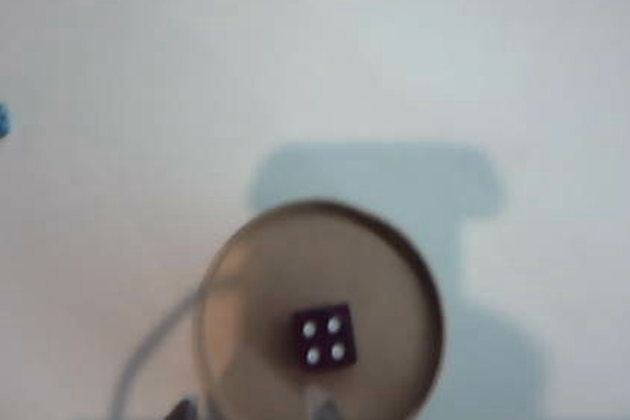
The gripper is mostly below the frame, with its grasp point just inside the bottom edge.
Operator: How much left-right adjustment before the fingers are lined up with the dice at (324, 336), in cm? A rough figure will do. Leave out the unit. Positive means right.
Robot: +1
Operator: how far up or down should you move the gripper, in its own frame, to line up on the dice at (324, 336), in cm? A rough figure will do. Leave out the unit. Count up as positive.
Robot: -3
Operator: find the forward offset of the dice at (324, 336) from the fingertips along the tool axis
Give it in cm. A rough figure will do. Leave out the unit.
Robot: 4
